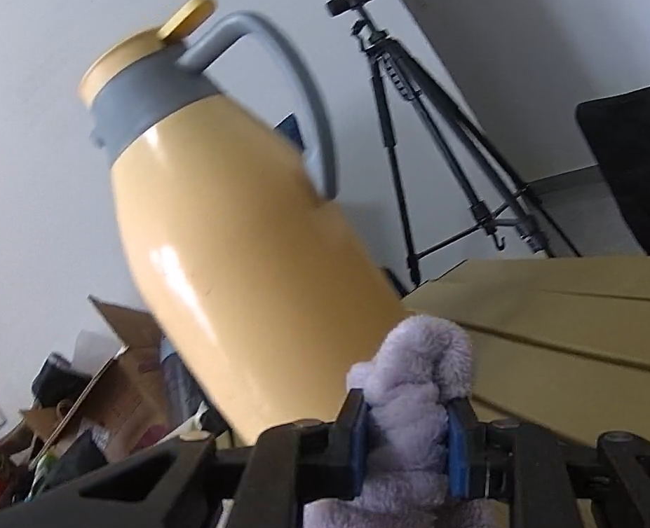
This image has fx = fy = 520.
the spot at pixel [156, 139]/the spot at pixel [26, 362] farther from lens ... spot at pixel [26, 362]
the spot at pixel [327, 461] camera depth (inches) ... 3.8
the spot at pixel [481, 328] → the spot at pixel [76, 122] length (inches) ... 42.0
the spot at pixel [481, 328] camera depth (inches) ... 16.5
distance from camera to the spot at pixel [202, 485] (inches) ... 3.2
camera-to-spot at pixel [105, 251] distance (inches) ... 43.6
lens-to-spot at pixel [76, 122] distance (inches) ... 43.4
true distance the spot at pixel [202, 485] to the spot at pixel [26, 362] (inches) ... 47.5
